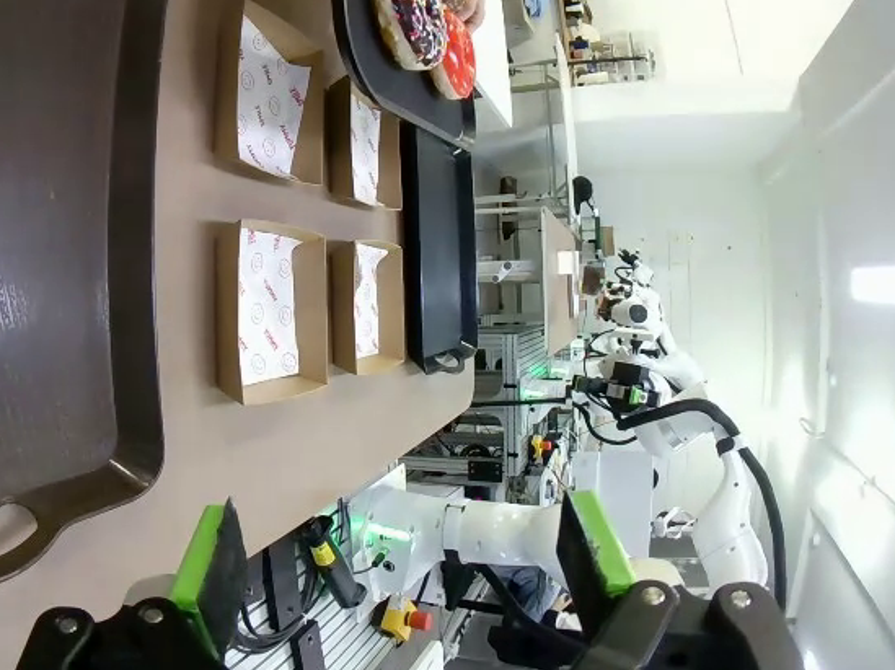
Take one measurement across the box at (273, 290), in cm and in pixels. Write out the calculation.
Actual size ≈ 15.7 cm
Endpoints: (273, 224), (273, 400)
Size in the image = 400 − 224 = 176 px
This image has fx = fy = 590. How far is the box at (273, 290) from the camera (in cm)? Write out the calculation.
Depth = focal length × actual size ÷ size in the image = 590 × 15.7 ÷ 176 = 52.6 cm
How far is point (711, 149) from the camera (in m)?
4.05
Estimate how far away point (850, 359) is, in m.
2.79
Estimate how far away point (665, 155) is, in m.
4.29
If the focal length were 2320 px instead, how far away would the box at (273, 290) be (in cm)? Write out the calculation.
Depth = focal length × actual size ÷ size in the image = 2320 × 15.7 ÷ 176 = 207.0 cm
